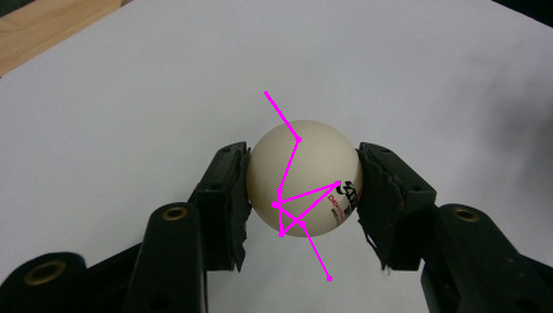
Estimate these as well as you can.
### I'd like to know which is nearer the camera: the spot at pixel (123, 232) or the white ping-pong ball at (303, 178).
Comparing the spot at pixel (123, 232) and the white ping-pong ball at (303, 178), the smaller distance from the camera belongs to the white ping-pong ball at (303, 178).

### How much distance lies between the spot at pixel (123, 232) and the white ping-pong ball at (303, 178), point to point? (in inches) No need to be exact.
The actual distance between the spot at pixel (123, 232) and the white ping-pong ball at (303, 178) is close to 6 inches.

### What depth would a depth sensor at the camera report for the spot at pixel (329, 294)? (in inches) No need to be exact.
The spot at pixel (329, 294) is at a depth of 7 inches.

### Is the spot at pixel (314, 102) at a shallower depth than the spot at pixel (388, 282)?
no

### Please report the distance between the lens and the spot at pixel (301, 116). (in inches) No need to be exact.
From where the picture was taken, the spot at pixel (301, 116) is about 9 inches away.

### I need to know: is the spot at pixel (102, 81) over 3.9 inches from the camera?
yes

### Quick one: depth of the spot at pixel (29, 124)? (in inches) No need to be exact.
The spot at pixel (29, 124) is at a depth of 8 inches.

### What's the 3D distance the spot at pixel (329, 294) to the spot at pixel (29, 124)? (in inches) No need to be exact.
The spot at pixel (329, 294) and the spot at pixel (29, 124) are 10 inches apart.

